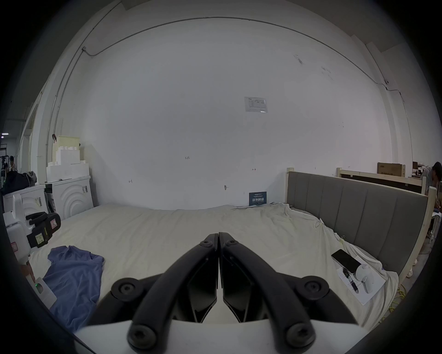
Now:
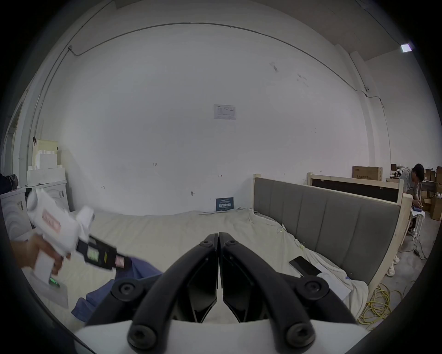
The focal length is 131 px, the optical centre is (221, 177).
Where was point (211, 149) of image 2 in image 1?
[244, 142]
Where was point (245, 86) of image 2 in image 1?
[274, 79]
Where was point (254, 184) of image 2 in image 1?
[288, 178]
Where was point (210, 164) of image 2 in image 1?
[244, 157]
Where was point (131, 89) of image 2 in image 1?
[156, 83]
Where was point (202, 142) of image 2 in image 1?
[235, 135]
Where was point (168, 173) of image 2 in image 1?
[200, 167]
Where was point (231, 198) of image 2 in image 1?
[264, 193]
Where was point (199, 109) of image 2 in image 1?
[230, 102]
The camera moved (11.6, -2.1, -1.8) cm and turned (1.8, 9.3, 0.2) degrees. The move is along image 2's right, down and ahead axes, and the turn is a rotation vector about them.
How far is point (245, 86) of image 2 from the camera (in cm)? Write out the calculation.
Same point in image 1: (274, 79)
Lens distortion: too large to triangulate
Depth by eye ~ 122.9 cm
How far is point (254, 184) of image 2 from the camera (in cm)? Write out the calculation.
Same point in image 1: (288, 178)
Lens distortion: too large to triangulate
Depth by eye ~ 121.1 cm
